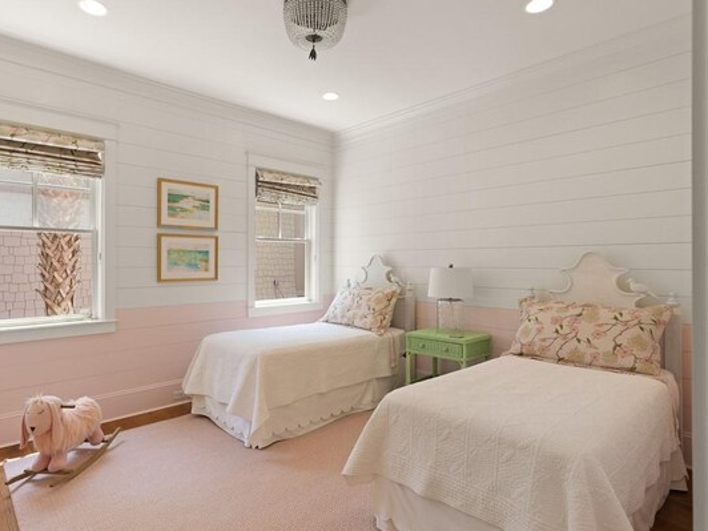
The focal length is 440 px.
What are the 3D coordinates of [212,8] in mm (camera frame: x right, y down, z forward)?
(-844, -1525, 2531)

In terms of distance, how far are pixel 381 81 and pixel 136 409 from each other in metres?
3.35

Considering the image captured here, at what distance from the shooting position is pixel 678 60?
2.85 metres

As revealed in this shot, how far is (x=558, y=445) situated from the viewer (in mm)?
1619

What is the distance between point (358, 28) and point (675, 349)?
9.25 ft

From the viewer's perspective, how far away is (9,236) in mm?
2934

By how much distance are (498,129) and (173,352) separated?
3344 millimetres

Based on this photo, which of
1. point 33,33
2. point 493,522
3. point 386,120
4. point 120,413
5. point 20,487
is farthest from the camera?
point 386,120

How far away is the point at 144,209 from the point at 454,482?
3.05 meters

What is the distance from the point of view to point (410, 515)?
1.99 m

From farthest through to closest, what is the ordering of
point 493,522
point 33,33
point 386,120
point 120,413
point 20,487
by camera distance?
1. point 386,120
2. point 120,413
3. point 33,33
4. point 20,487
5. point 493,522

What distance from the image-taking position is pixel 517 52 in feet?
10.4

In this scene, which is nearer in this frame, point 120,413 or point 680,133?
point 680,133

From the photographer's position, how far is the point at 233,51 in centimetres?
305

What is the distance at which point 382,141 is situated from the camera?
4.58 m

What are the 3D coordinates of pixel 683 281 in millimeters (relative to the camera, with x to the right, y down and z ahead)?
(2029, 98, 2827)

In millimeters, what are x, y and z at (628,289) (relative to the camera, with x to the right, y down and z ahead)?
(1827, 160, 3029)

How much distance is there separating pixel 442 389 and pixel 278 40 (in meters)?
2.44

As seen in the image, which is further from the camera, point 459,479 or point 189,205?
point 189,205

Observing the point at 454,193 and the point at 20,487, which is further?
the point at 454,193

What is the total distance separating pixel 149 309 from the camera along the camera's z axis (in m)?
3.55

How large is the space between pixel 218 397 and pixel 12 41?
2.89 metres

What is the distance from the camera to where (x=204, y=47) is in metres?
2.98
